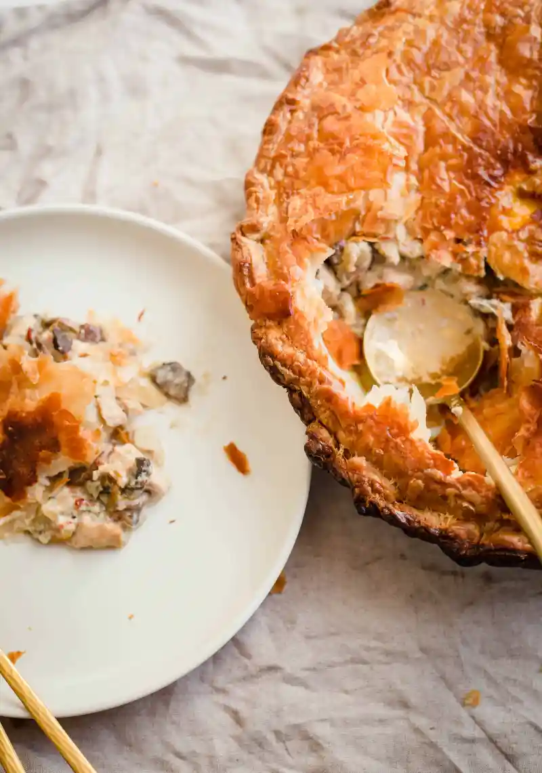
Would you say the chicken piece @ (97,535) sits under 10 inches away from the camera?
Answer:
No
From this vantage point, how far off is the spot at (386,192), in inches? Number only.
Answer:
20
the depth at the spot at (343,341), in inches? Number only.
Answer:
21
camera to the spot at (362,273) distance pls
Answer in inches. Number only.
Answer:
21
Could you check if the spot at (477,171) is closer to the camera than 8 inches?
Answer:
No
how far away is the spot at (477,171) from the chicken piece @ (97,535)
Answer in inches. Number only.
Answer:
10
